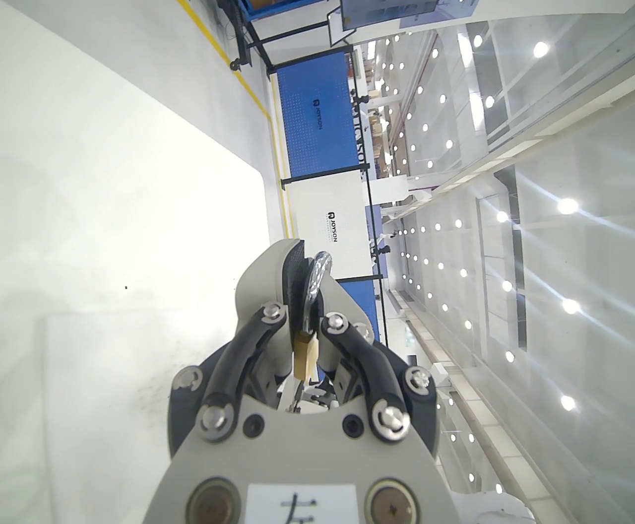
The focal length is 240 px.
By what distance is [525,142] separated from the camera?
12.743 feet

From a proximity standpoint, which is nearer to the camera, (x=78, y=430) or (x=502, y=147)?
(x=78, y=430)

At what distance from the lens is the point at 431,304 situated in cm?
789.8

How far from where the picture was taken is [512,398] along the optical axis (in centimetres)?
519.8

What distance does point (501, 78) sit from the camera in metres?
4.036

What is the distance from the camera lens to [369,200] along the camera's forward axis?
3178mm

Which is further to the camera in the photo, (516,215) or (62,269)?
(516,215)

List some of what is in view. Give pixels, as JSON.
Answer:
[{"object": "steel shackle", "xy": [316, 284]}]

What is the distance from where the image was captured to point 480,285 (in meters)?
5.987

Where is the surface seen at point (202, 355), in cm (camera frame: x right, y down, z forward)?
(-16.4, 14.1, 35.6)

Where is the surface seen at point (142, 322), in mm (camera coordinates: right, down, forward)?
(-192, 69, 265)

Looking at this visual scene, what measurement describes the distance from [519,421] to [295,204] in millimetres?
6898

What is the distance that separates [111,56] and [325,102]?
2708 mm

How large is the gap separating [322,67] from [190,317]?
3870 mm

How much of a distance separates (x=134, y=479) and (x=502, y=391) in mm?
7760

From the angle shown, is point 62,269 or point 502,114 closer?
point 62,269

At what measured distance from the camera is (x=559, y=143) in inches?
140.62

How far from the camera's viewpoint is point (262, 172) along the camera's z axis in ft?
8.849
